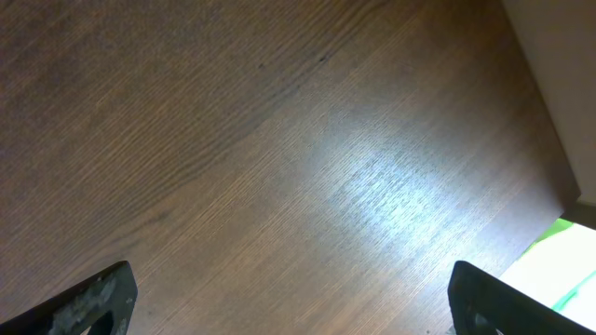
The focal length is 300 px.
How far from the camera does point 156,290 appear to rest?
0.275 meters

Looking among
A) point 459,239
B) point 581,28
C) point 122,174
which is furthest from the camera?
point 459,239

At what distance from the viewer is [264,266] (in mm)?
301

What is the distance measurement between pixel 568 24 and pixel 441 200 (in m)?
0.201

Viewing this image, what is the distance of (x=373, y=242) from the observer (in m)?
0.333

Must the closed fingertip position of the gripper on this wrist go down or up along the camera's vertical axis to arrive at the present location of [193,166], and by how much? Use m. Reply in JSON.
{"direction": "up", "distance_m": 0.035}

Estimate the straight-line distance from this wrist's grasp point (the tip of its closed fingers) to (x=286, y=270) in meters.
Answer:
0.226

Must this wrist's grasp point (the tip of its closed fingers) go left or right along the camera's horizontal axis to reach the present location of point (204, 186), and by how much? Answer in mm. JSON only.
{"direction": "left", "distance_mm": 79}

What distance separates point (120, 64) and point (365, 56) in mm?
202

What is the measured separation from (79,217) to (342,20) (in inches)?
10.73

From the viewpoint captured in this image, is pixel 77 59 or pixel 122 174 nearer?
pixel 77 59

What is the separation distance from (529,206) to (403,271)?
0.195 meters

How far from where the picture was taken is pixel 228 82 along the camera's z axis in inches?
9.72

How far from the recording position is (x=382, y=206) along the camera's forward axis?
323 mm

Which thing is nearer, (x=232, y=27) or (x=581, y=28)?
(x=232, y=27)

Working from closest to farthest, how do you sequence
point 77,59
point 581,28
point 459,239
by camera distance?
point 77,59, point 581,28, point 459,239

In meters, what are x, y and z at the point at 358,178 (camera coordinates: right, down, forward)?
(0.063, 0.012, 0.305)

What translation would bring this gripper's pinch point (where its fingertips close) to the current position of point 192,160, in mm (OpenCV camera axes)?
(-87, -40, 160)

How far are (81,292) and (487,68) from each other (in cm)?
37.8

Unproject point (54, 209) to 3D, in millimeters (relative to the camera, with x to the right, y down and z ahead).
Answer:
(-188, 34, 234)

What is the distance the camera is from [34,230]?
23.4 cm

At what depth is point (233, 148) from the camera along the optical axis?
10.30 inches

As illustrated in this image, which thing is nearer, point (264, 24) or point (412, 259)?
point (264, 24)

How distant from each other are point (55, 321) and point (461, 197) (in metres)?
0.380

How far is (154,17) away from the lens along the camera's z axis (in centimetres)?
22.0

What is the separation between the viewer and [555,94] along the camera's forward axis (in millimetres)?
334

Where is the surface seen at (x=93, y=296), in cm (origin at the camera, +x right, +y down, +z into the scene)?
(-5.0, 3.2, 7.4)
